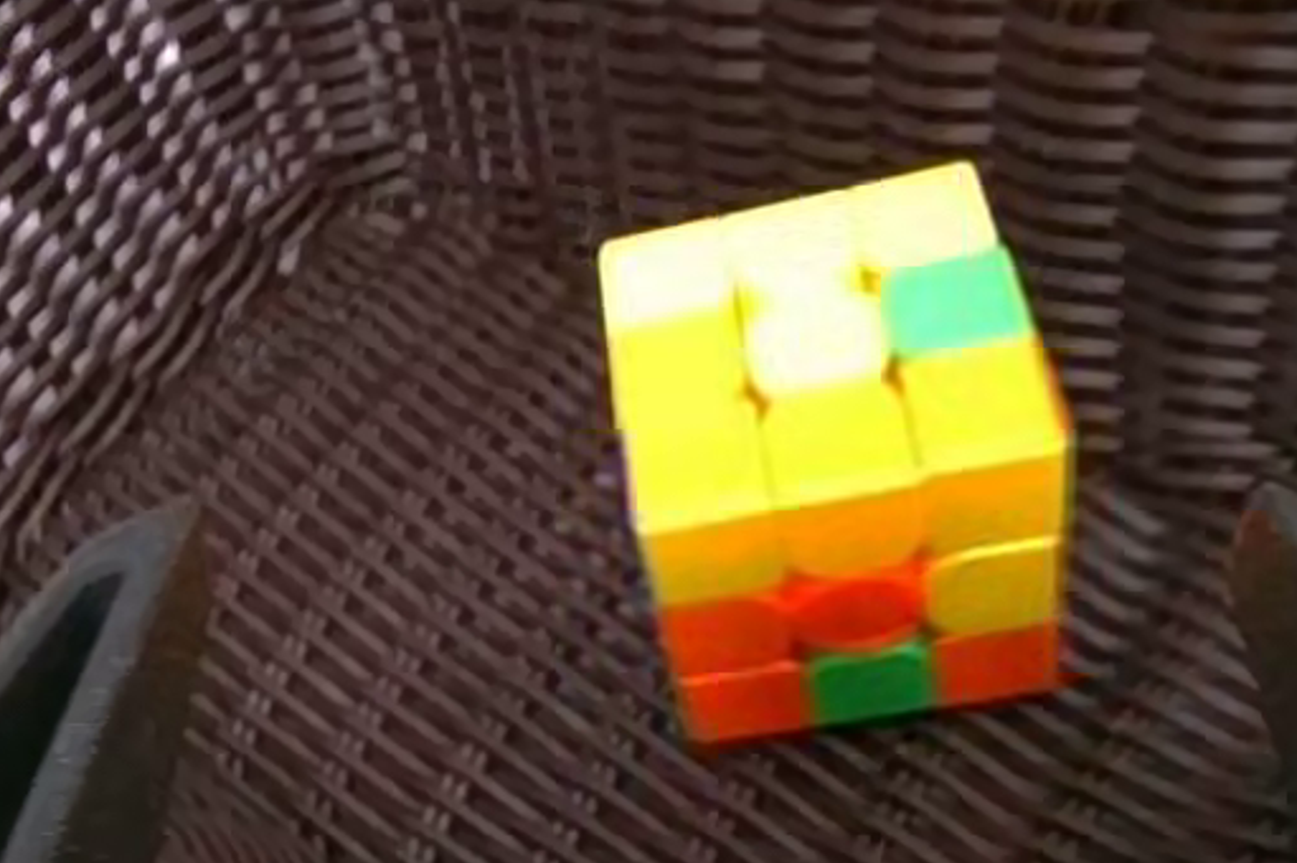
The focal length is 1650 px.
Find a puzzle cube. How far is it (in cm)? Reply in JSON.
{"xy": [843, 425], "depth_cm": 21.9}
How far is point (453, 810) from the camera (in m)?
0.27
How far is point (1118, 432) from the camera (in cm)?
27.2
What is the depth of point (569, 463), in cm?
30.9
